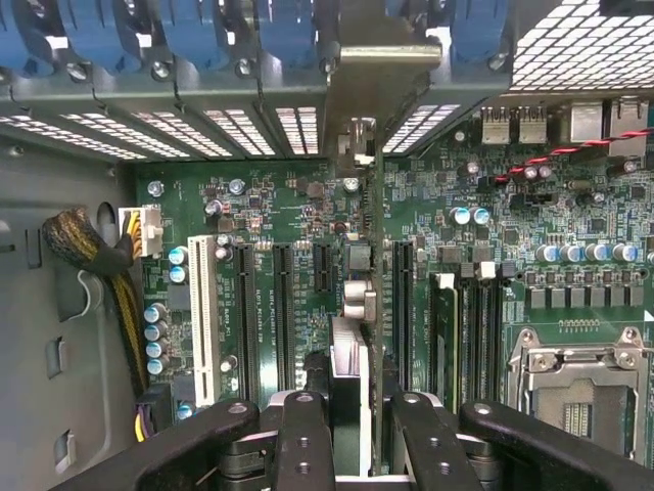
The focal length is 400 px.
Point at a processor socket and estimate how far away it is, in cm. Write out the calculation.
Pixel: (587, 389)
Opposite edges: (507, 392), (645, 396)
Apparent span = sqrt((645 - 507)^2 + (396 - 392)^2) = 138 px
Real span: about 7.5 cm
Distance from the camera = focal length * real span / apparent span = 400 * 7.5 / 138 = 21.7 cm
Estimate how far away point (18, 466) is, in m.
0.13
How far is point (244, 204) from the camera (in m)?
0.21
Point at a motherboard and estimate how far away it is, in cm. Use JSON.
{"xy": [518, 292], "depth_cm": 21.0}
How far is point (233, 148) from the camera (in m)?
0.17
